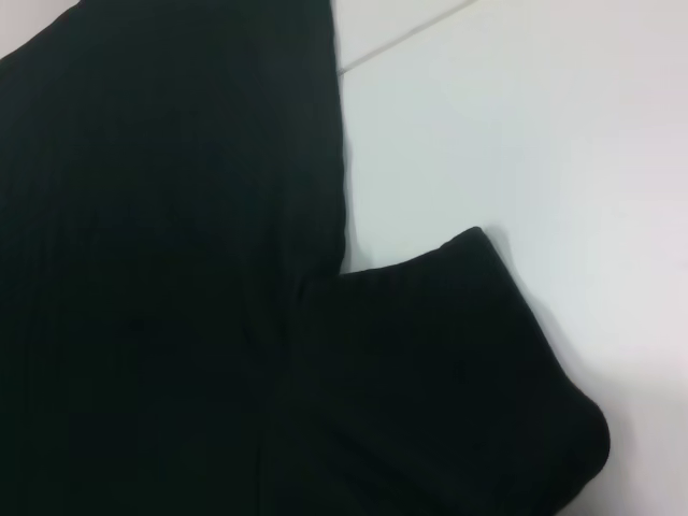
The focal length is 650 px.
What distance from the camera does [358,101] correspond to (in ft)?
1.18

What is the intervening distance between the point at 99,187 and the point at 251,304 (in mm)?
197

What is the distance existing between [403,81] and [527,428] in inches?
7.59

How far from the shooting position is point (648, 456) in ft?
0.69

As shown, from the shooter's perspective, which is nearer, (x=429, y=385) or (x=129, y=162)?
(x=429, y=385)

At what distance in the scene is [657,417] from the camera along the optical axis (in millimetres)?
215

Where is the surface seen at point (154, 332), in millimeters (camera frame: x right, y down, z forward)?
(-110, 41, 367)

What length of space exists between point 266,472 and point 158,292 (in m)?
0.14

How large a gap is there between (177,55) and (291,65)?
4.89 inches

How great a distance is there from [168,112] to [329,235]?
0.643 feet

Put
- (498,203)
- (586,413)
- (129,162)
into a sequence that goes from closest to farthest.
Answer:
(586,413)
(498,203)
(129,162)

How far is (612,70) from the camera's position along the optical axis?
0.28 m

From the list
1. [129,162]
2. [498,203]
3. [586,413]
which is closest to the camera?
[586,413]

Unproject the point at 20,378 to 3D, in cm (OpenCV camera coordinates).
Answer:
(-21.1, 7.6, 42.1)

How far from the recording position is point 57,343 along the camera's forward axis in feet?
1.36

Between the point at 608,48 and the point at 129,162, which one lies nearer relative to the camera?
the point at 608,48

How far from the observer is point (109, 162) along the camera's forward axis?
1.555ft

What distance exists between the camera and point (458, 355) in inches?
10.29

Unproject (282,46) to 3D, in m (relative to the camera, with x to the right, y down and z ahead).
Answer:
(-0.043, -0.134, 0.411)

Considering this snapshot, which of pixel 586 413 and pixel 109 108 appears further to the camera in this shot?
pixel 109 108

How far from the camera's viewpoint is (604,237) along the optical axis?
9.75 inches

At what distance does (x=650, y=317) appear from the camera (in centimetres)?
22.7
